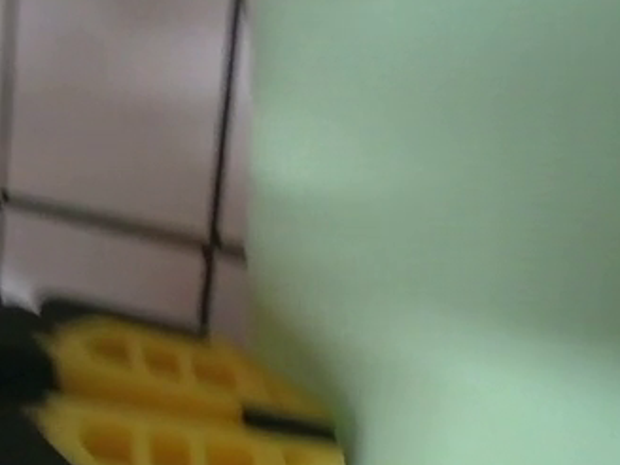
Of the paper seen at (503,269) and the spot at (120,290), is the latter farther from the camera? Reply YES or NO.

YES

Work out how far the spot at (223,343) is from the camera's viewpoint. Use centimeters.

~17.6 cm

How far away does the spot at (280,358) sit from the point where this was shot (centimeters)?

~17.4 cm

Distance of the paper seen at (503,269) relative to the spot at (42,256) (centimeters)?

~15.0 cm

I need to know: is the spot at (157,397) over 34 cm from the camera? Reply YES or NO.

NO

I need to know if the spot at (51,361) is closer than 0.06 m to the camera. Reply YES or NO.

NO

